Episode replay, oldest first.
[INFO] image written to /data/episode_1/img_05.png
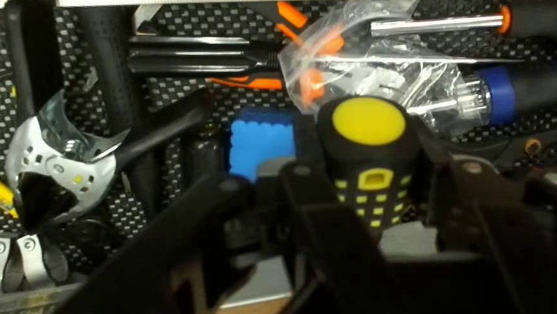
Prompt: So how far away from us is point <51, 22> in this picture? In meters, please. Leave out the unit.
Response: 0.275

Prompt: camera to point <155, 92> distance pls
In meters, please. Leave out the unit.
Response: 0.341

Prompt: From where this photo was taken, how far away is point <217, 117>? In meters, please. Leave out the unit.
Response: 0.352

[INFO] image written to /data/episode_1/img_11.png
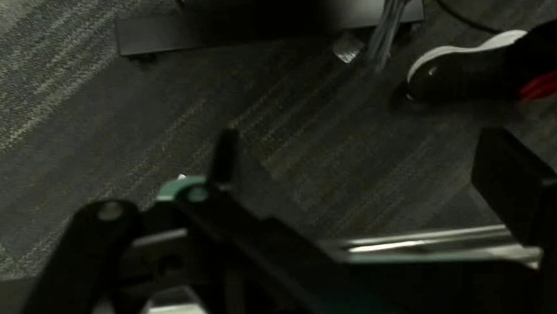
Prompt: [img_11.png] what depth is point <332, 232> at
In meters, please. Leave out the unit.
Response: 1.025

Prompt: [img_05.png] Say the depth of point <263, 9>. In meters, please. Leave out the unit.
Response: 0.307

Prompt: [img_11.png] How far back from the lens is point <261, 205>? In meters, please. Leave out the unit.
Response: 1.025

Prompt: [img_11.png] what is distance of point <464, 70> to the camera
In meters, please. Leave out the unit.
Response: 0.935

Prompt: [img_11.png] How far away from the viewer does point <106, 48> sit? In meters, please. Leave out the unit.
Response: 1.020

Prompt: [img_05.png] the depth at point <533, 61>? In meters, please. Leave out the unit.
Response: 0.332

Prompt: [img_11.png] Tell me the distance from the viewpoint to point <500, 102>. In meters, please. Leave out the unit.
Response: 1.043

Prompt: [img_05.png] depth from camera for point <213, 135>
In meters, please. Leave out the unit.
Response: 0.338

